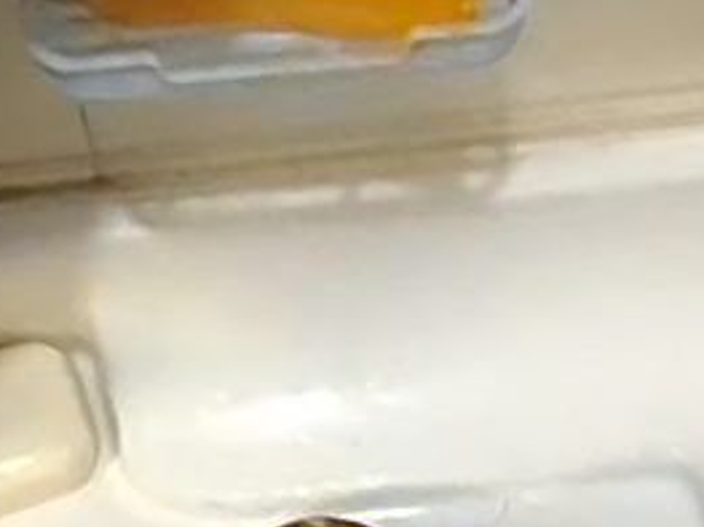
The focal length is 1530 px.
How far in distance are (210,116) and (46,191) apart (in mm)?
74

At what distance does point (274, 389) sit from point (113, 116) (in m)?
0.126

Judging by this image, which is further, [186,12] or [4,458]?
[4,458]

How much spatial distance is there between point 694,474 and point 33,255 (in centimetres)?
26.9

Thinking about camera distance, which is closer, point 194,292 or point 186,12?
point 186,12

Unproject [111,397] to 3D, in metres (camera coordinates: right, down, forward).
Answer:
(-0.095, 0.052, 0.597)

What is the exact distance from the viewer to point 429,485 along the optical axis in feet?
1.970

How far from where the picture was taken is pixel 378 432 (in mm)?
600

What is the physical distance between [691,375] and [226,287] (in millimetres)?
180

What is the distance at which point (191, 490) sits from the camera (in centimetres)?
60.8

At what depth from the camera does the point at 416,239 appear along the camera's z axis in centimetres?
58.0

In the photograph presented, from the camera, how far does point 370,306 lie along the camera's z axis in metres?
0.588

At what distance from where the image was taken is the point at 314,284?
58.4 centimetres

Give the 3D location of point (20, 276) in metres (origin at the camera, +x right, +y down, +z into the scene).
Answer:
(-0.132, 0.005, 0.604)

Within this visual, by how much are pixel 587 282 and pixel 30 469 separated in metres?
0.225

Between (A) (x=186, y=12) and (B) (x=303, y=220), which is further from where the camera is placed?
(B) (x=303, y=220)

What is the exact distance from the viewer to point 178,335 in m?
0.591

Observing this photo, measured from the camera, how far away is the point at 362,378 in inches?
23.44

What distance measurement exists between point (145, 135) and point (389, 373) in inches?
5.18

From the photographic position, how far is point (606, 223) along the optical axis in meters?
0.580

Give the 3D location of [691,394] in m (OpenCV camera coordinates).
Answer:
(0.129, 0.050, 0.587)
